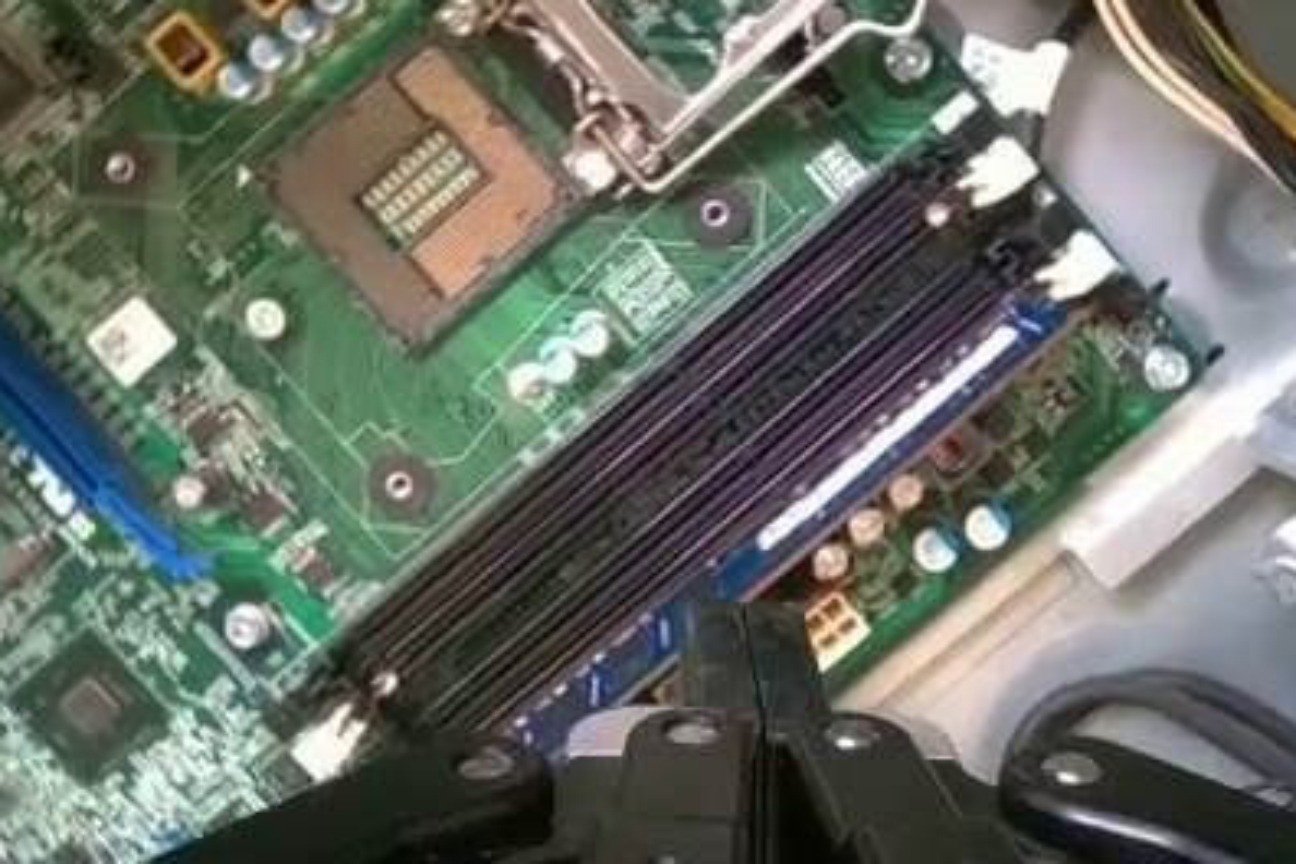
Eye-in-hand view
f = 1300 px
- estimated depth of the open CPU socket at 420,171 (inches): 9
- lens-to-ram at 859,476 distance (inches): 8
